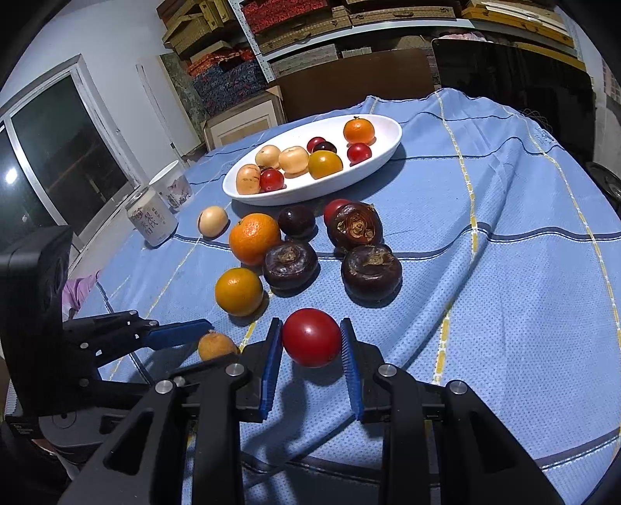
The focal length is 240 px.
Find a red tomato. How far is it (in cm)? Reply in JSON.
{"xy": [311, 335], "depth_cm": 10.6}
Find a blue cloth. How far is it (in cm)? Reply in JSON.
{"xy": [503, 272], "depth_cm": 12.5}
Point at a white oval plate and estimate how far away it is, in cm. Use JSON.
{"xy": [302, 188], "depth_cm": 21.4}
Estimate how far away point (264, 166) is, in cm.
31.8
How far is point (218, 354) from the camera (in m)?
0.143
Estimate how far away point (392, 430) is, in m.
0.051
